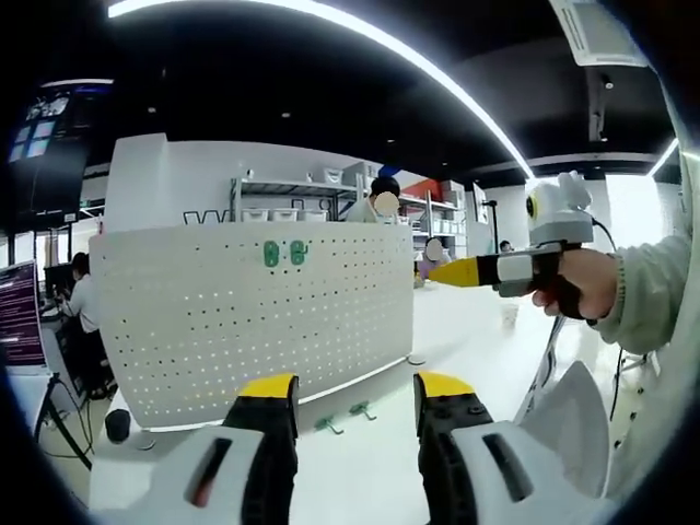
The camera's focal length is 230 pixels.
Given the pegboard near (241, 316) and the counter near (377, 464), return the one farther from the camera.
=> Probably the pegboard.
What's the range from the camera to point (305, 349), in meters?
=> I'd estimate 0.427 m.
What depth does the camera see point (173, 217) at, in meters?
=> 2.045 m from the camera.
How far would I have to move to get from the counter near (377, 464) to the pegboard near (241, 316) in a straight line, in meters?
=> Close to 0.326 m.
Measured from the camera, is point (260, 420) farther than point (340, 184)?
=> No.
Is it more than 2 m from the camera to point (537, 156)?
=> Yes.
In this picture, how far from the camera is point (364, 305), in meters?
=> 0.509 m or so.
